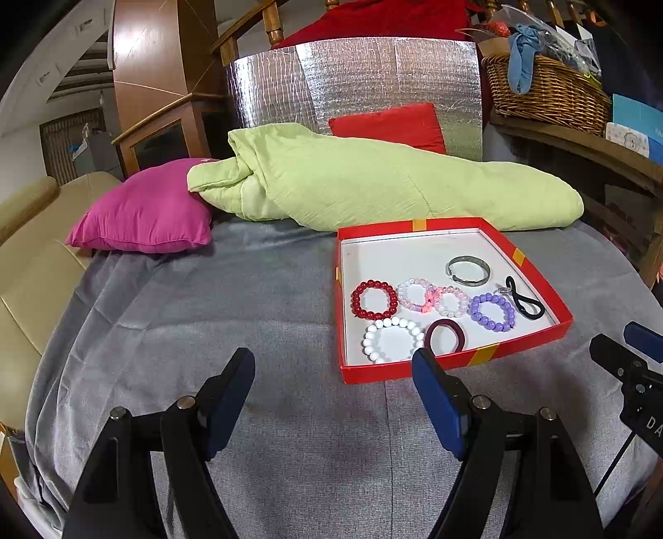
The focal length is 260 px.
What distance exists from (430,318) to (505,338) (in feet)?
0.298

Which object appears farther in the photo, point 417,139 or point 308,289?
point 417,139

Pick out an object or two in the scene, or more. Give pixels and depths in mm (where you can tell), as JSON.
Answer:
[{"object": "red bead bracelet", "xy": [374, 299]}, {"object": "green quilt", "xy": [373, 187], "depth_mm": 404}, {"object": "black hair tie", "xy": [524, 305]}, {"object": "red box lid", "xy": [535, 274], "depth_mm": 258}, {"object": "maroon hair tie", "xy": [446, 337]}, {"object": "white bead bracelet", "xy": [392, 340]}]

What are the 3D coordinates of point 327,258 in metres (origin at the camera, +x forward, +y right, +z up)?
(0.409, -0.005, 0.042)

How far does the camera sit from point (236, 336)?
0.296 metres

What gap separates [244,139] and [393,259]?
39.2cm

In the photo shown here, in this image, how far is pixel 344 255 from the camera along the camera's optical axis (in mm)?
400

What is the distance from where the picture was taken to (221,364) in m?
0.263

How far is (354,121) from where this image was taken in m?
0.802

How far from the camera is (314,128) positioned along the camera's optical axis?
0.865 meters

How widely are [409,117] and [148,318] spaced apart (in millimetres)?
992

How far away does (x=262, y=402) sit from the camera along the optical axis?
0.219 metres

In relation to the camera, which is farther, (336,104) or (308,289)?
(336,104)

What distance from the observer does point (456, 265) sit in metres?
0.330

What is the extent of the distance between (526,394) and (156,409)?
38.6 centimetres

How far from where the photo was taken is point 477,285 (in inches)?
11.37

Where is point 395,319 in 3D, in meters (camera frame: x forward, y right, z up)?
(0.267, 0.069, -0.037)

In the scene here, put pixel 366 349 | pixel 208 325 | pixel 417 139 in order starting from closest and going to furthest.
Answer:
pixel 366 349 → pixel 208 325 → pixel 417 139
